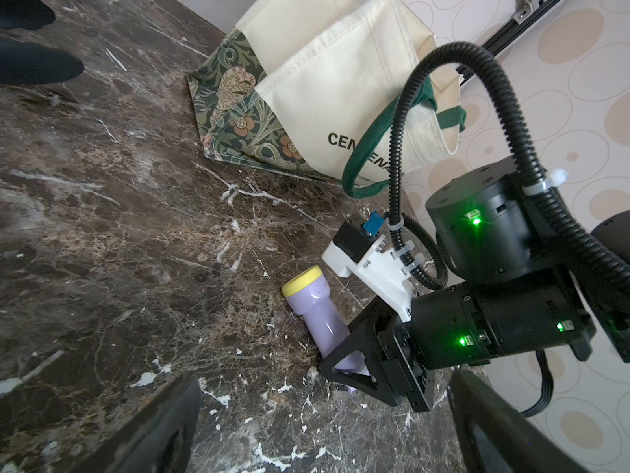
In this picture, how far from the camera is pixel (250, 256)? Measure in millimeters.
280
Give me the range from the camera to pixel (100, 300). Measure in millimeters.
184
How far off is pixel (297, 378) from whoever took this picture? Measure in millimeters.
253
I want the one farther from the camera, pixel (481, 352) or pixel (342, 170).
pixel (342, 170)
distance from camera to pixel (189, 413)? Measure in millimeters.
88
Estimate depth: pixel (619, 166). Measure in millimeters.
478
